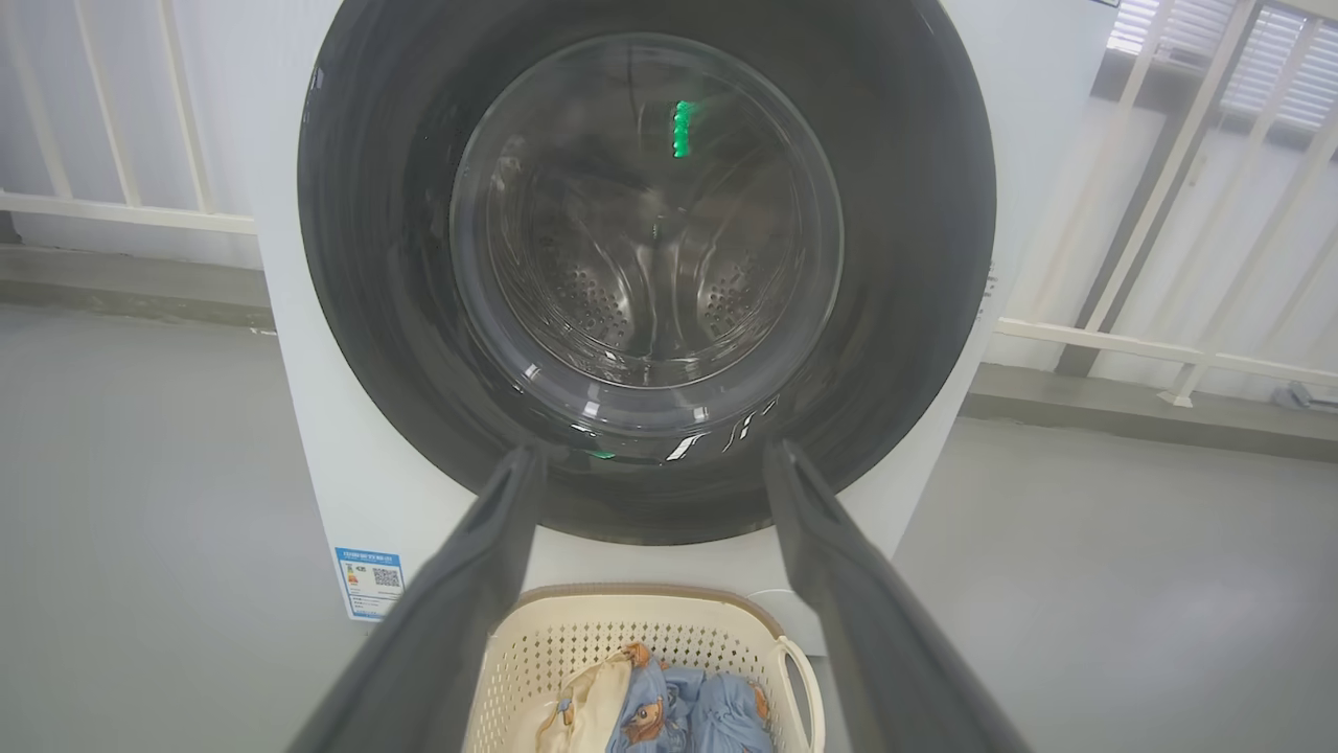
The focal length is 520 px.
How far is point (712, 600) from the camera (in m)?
0.544
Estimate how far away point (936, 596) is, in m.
0.775
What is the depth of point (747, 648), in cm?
54.3
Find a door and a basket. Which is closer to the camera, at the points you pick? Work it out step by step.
Door: pixel (910, 261), depth ~ 36.6 cm
Basket: pixel (647, 632), depth ~ 55.6 cm
Compare the depths: 36.6 < 55.6
Answer: door
